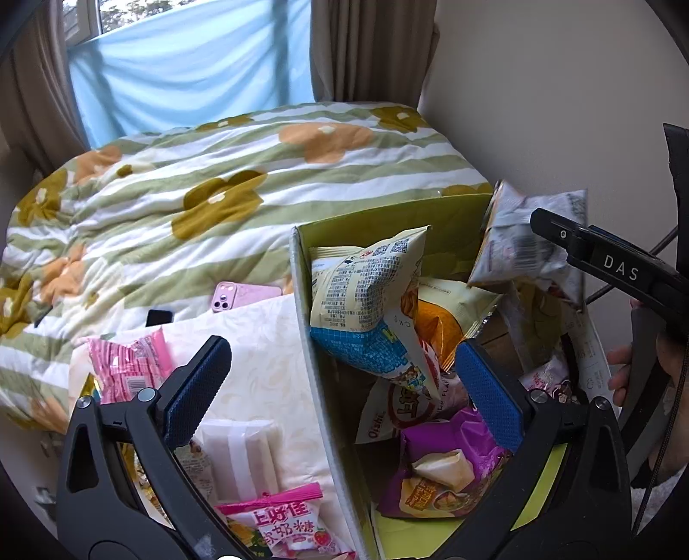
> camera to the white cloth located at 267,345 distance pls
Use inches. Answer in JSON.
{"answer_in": 11.9}
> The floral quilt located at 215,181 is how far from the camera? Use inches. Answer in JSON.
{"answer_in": 28.0}
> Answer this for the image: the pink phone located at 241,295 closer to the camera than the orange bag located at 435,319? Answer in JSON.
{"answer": false}
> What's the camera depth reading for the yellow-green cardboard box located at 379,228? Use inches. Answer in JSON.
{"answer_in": 10.3}
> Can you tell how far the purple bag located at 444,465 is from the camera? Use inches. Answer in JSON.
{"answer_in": 5.4}
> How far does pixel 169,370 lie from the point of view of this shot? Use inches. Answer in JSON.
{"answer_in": 9.9}
